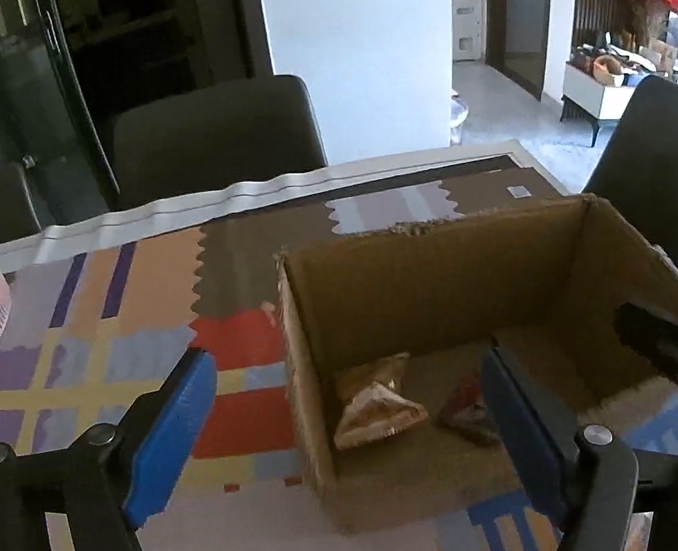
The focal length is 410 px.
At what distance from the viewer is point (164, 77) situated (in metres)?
1.56

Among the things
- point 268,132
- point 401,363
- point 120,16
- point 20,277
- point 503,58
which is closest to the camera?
point 401,363

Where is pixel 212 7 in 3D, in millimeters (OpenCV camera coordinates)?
(-444, -906, 1135)

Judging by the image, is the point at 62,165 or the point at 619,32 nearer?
the point at 62,165

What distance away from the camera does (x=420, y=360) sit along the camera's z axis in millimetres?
347

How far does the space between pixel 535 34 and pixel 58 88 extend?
3.26 metres

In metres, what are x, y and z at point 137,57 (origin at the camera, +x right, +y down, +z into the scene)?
(-0.900, -0.940, 1.460)

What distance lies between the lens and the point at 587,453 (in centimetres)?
6.7

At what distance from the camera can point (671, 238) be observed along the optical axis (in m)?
0.57

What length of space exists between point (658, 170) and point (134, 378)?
0.87 metres

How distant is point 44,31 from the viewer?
0.97 metres

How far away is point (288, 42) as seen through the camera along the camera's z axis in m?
1.11

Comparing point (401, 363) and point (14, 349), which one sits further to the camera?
point (14, 349)

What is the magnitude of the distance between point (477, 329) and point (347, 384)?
12.0cm

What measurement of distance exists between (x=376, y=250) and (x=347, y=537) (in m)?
0.21

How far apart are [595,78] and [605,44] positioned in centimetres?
30.8

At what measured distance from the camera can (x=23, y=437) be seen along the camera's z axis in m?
0.32

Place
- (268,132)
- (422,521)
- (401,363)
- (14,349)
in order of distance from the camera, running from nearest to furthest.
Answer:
(422,521)
(401,363)
(14,349)
(268,132)

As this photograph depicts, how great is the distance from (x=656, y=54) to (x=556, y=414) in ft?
9.27

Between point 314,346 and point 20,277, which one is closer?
point 314,346

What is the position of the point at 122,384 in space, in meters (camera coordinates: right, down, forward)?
(-0.218, 0.114, 0.363)

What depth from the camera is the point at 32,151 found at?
1.31 metres

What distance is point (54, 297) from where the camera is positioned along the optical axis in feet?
1.52
